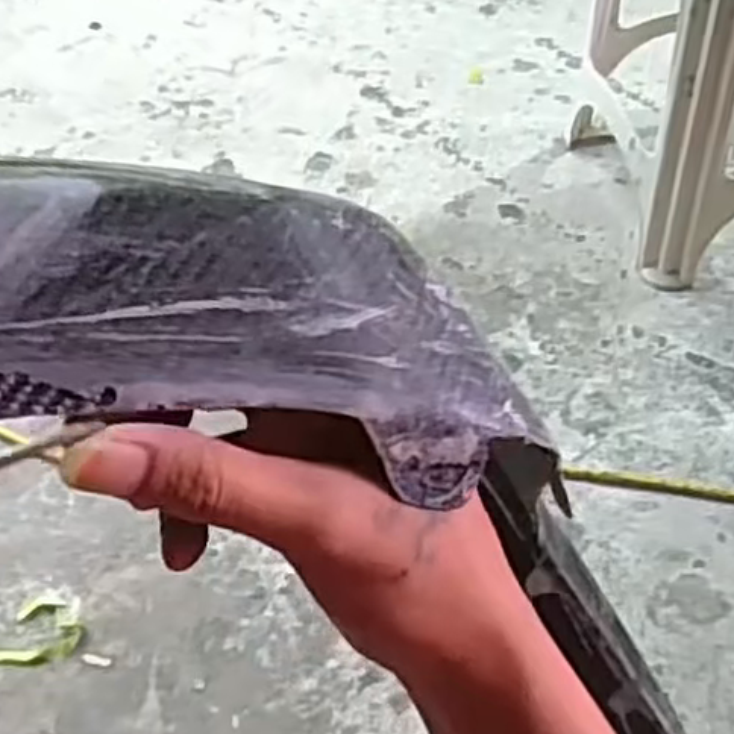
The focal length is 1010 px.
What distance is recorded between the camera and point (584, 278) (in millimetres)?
1276

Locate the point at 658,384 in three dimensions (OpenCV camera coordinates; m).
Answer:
(0.339, 0.020, 1.150)

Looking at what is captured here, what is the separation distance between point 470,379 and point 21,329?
11.8cm

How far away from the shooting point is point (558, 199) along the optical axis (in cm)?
138.2

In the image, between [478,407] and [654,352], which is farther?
[654,352]

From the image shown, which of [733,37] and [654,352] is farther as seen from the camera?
[654,352]

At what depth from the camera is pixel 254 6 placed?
5.920 feet

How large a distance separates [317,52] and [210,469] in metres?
1.55

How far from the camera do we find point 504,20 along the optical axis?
67.41 inches

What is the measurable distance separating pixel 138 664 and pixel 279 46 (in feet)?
3.61

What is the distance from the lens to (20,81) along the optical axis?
1.69 m

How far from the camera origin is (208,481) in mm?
252

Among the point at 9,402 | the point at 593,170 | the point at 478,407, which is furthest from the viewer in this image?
the point at 593,170

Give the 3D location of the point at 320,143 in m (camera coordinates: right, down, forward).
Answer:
(-0.068, -0.334, 1.510)

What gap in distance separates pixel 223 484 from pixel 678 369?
3.253 ft

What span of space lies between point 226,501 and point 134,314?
51 mm

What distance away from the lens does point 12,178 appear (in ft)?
0.85

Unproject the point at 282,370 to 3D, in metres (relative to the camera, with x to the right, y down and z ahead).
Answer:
(-0.021, 0.001, 0.259)

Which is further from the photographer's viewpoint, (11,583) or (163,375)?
(11,583)

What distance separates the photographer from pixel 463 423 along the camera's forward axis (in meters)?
0.28

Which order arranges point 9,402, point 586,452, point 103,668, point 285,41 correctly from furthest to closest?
1. point 285,41
2. point 586,452
3. point 103,668
4. point 9,402

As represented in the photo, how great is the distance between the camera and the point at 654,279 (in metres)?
1.25

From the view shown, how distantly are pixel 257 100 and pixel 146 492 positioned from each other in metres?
1.43
